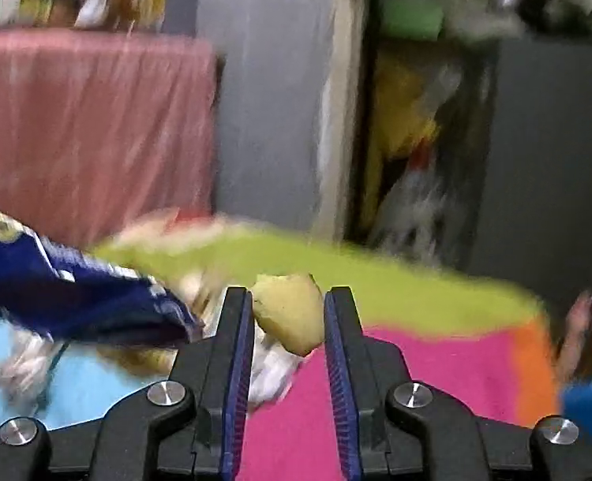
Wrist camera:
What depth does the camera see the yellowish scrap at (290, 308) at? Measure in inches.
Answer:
Roughly 4.6 inches.
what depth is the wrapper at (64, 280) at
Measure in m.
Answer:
It's roughly 0.174 meters from the lens.
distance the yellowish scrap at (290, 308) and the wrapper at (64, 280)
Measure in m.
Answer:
Around 0.105 meters, point to point.
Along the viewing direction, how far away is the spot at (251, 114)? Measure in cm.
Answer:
Around 92.3 centimeters.
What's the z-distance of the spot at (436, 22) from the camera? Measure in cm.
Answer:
Roughly 177.6 centimeters.
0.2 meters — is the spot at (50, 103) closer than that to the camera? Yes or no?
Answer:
No
